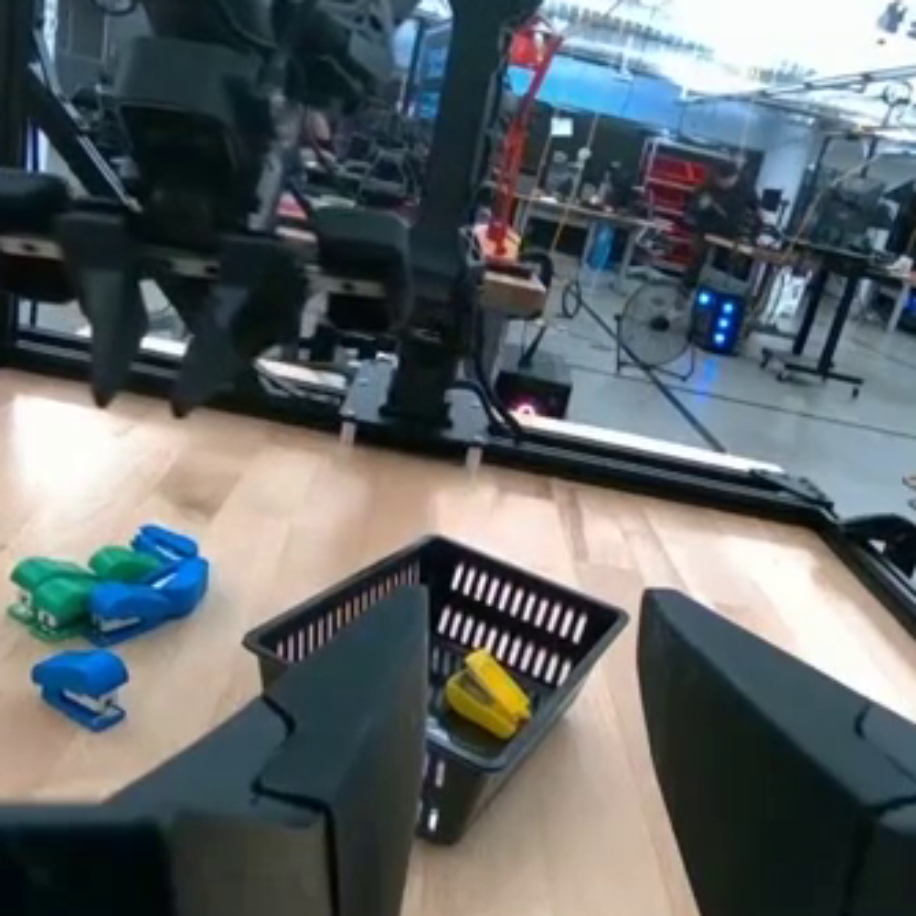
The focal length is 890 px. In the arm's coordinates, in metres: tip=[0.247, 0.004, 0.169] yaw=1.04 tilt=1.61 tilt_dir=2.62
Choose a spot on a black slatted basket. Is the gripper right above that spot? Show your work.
Black slatted basket: pixel (547, 629)
Spot straight below the gripper: below the picture
Error right in the picture ≈ 0.064 m
Error up in the picture ≈ 0.301 m
Picture right, in the arm's axes = (cos(yaw), sin(yaw)) = (cos(1.04), sin(1.04)) = (0.506, 0.862)
Picture up, in the arm's axes = (-sin(yaw), cos(yaw)) = (-0.862, 0.506)
Move = error right × picture right + error up × picture up = 0.064 × (0.506, 0.862) + 0.301 × (-0.862, 0.506) = (-0.227, 0.207) m
Target = tip + move = (0.247, 0.004) + (-0.227, 0.207) = (0.020, 0.211) m
Length of the move = √((-0.227)² + 0.207²) = 0.307 m
Lined up (within 0.02 m)? 0.307 ≥ 0.02, so no
